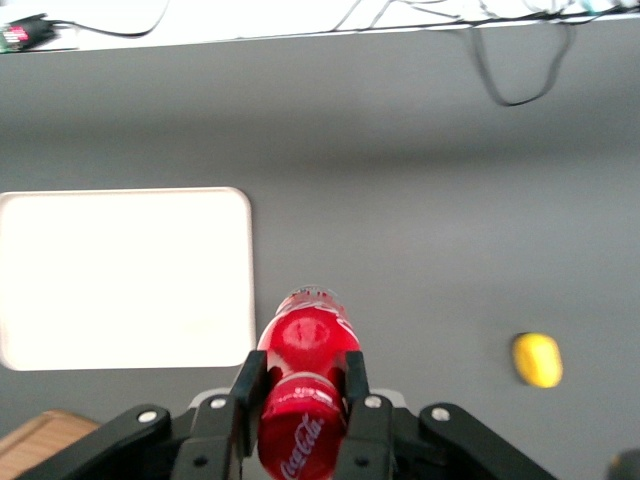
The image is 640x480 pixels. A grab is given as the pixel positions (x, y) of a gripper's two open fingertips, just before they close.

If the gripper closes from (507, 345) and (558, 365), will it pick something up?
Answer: Yes

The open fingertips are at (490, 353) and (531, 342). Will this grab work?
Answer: No

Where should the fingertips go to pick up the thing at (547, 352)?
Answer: [[506, 358], [559, 352]]

